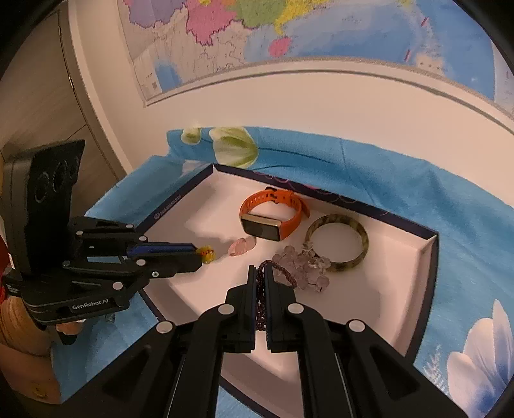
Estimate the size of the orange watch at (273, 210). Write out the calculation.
Actual span ≈ 6.6 cm
Opposite edges: (250, 234), (293, 192)
Span in the image = sqrt((293 - 250)^2 + (234 - 192)^2) = 60 px
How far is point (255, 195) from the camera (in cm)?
22.5
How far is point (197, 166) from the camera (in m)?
0.347
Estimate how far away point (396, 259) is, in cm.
14.8
